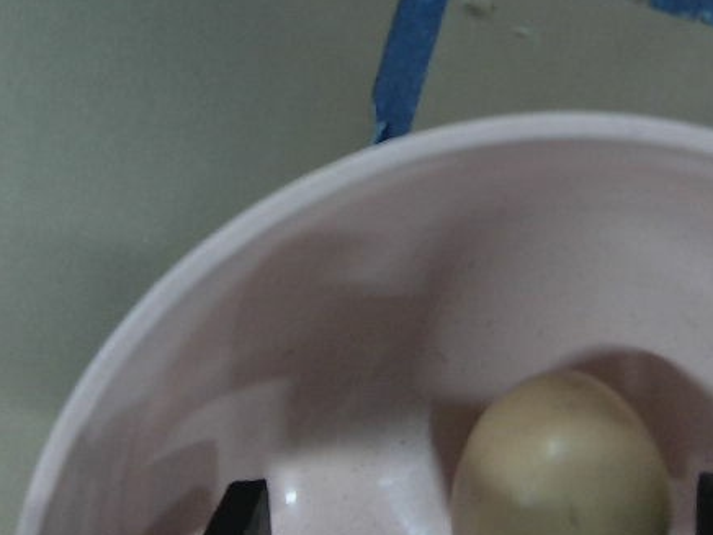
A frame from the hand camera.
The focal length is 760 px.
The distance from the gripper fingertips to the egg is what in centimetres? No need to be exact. ~3 cm.
